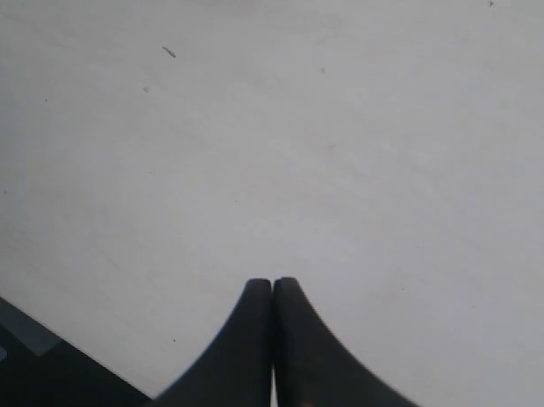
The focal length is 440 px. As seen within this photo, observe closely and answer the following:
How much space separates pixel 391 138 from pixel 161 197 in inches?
6.32

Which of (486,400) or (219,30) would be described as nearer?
(486,400)

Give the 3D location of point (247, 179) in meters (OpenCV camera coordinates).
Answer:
(-0.017, -0.016, 0.296)

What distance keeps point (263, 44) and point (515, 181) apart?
0.599ft

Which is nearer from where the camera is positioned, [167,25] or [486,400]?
[486,400]

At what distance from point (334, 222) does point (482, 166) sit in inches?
3.63

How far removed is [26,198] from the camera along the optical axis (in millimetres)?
337

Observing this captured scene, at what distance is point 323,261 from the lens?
27.7 centimetres

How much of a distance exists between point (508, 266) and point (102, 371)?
0.29 metres

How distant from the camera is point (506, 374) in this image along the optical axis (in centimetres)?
24.6

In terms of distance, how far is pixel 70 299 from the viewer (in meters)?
0.32

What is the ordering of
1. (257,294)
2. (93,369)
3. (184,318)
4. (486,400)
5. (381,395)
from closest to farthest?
(381,395) < (257,294) < (486,400) < (184,318) < (93,369)

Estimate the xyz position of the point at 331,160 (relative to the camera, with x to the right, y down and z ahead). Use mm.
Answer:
(38, -28, 283)

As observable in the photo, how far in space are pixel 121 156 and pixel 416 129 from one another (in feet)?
0.67

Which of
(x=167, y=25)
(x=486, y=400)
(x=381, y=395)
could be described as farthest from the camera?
(x=167, y=25)

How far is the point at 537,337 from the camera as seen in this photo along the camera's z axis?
0.24 metres

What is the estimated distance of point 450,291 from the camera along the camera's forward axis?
0.843 ft

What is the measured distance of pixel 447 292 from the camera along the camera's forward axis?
0.845 feet

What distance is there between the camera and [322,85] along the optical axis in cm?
29.1

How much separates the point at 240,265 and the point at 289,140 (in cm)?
8.9

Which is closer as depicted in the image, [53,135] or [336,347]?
[336,347]

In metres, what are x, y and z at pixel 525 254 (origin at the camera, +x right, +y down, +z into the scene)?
(0.141, 0.028, 0.250)

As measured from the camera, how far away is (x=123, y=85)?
0.33 m
